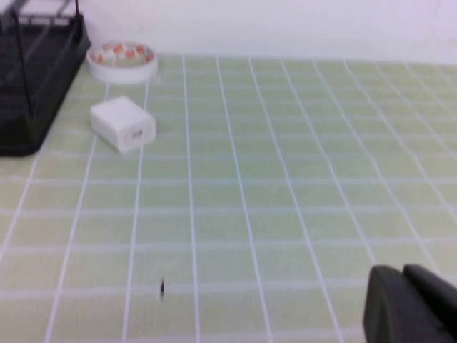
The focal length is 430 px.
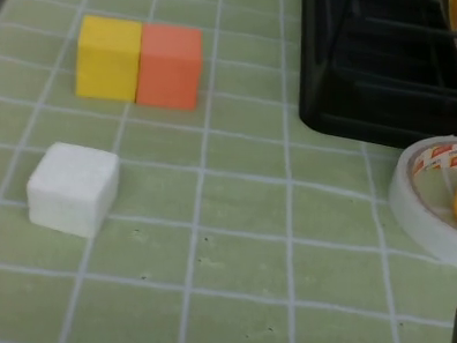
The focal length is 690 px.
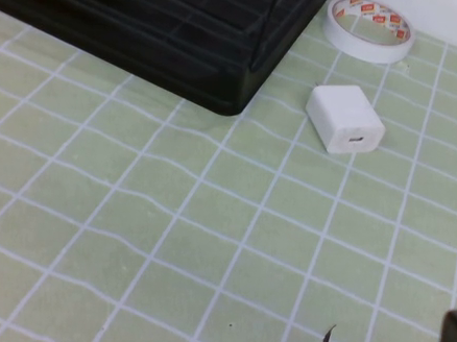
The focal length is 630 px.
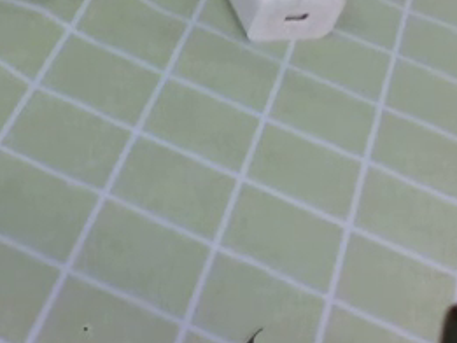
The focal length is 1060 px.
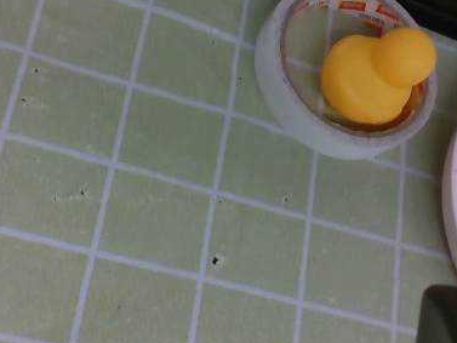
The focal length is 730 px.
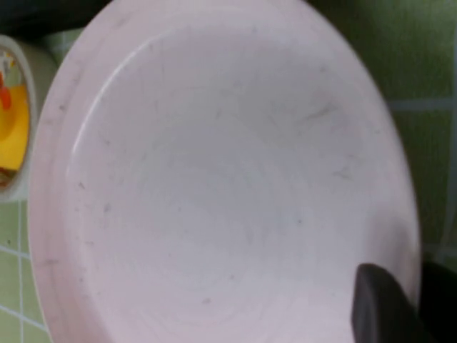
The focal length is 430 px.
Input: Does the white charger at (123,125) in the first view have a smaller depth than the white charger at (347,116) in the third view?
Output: yes
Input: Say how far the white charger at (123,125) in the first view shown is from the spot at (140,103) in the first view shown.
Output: 10.0 cm
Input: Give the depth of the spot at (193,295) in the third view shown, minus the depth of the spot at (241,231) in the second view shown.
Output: 6.4 cm
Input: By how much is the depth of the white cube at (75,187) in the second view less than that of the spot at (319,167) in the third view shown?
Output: 20.1 cm
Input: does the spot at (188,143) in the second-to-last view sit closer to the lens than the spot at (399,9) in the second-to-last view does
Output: yes
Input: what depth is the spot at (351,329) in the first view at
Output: 30.6 cm
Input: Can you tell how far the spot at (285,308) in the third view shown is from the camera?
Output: 39.6 cm
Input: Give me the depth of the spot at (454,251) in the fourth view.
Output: 46.7 cm
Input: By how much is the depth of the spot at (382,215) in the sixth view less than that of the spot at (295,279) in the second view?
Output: 17.8 cm
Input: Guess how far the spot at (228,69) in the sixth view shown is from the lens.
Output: 16.8 cm
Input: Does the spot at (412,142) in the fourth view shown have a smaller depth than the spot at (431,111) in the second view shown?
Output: no
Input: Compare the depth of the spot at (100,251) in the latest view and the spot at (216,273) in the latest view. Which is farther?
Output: the spot at (100,251) in the latest view
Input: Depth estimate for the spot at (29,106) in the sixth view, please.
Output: 21.2 cm
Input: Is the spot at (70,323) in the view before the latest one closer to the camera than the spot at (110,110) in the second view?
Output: yes
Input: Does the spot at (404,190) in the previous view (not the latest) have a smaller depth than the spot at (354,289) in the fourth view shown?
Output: yes
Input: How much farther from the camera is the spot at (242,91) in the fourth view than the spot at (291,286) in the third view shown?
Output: 7.9 cm
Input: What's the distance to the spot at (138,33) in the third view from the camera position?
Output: 51.3 cm
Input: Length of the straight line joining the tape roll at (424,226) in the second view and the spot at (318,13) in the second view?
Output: 18.2 cm
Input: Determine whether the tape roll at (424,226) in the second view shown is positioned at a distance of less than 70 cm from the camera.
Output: yes
